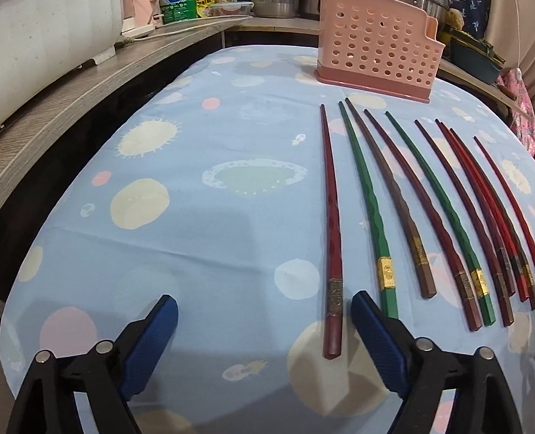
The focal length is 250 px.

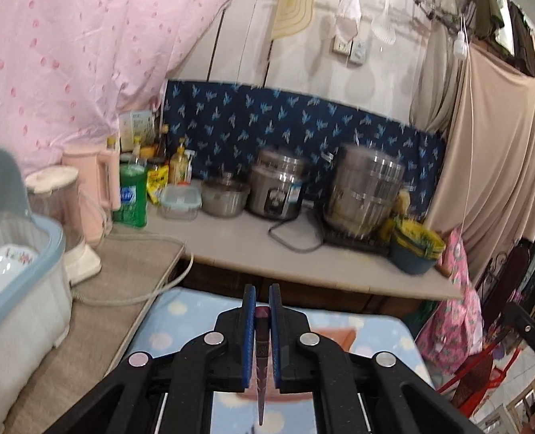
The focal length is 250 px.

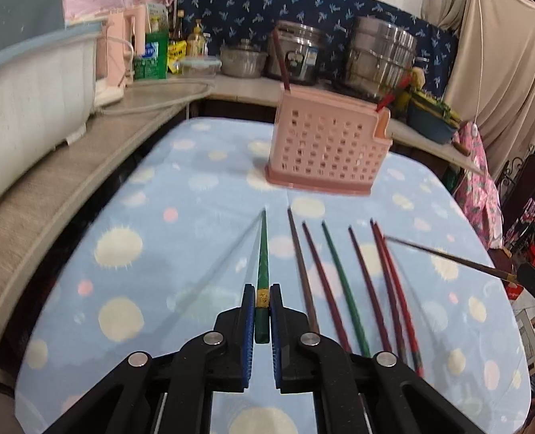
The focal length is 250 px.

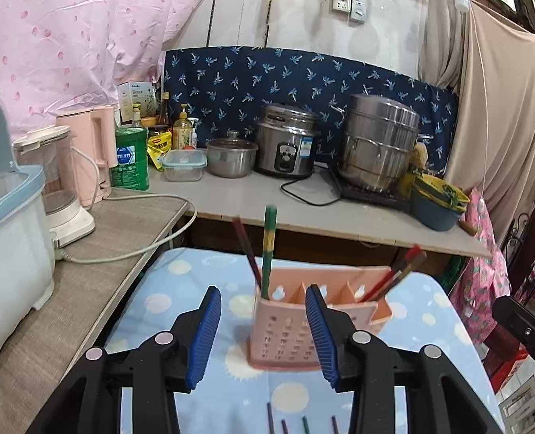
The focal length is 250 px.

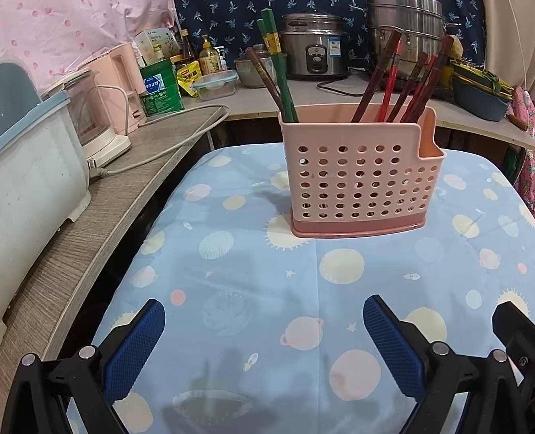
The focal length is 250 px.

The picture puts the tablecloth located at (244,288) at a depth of 26.0 cm.
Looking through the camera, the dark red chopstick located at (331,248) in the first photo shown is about 13.4 cm away.
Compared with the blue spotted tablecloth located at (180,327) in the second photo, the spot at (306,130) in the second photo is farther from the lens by 61.3 cm.
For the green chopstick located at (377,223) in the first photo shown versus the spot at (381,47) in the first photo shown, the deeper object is the spot at (381,47) in the first photo shown.
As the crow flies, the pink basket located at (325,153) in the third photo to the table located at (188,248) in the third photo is 22.9 cm.
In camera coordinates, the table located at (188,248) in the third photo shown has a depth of 26.5 cm.
